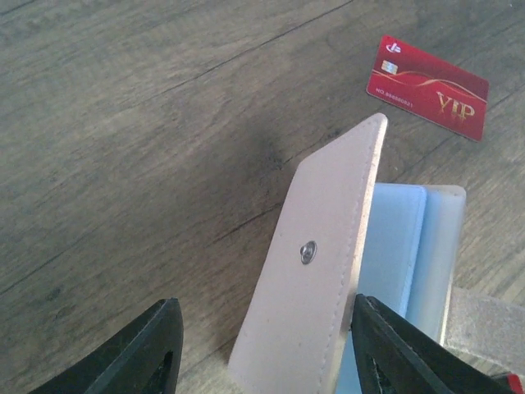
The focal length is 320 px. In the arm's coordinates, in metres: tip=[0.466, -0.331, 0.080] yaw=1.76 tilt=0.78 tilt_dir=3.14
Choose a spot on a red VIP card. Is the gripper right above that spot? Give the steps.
Red VIP card: at (413, 80)
Going straight down, the gripper lands at: (245, 314)
Offset right in the image ~ 0.114 m
Offset up in the image ~ 0.151 m
Image right, in the arm's axes = (cos(yaw), sin(yaw)) = (cos(1.76), sin(1.76)) = (-0.188, 0.982)
Image up, in the arm's axes = (-sin(yaw), cos(yaw)) = (-0.982, -0.188)
Move = offset right * image right + offset up * image up = 0.114 * (-0.188, 0.982) + 0.151 * (-0.982, -0.188) = (-0.170, 0.084) m
New position = tip + move = (0.466, -0.331) + (-0.170, 0.084) = (0.296, -0.247) m
Length of the move = sqrt((-0.170)**2 + 0.084**2) = 0.190 m
Lined up (within 0.02 m)? 0.190 >= 0.02, so no
